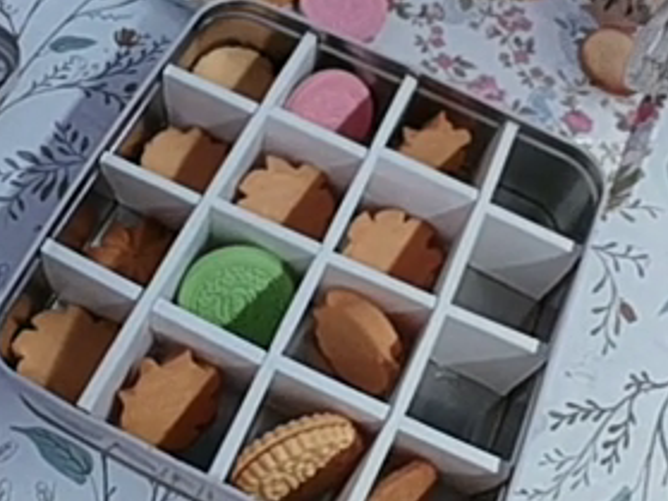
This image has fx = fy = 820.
Between the surface at (65, 183) and the surface at (506, 94), how far is it? A rough figure will do. Answer: Close to 21cm.
Where along the depth axis is the surface at (70, 75), counting from the camera? A rough figure will do. Answer: Maybe 36cm.
Compute the depth of the surface at (506, 94) in camera coordinates. A rough figure will do. Answer: It's 39cm away.
Depth of the surface at (10, 99) from the viewer? A rough figure will do. Answer: 35cm or so.
Is the surface at (530, 379) in front of the surface at (640, 269), as seen from the camera? Yes or no? Answer: yes
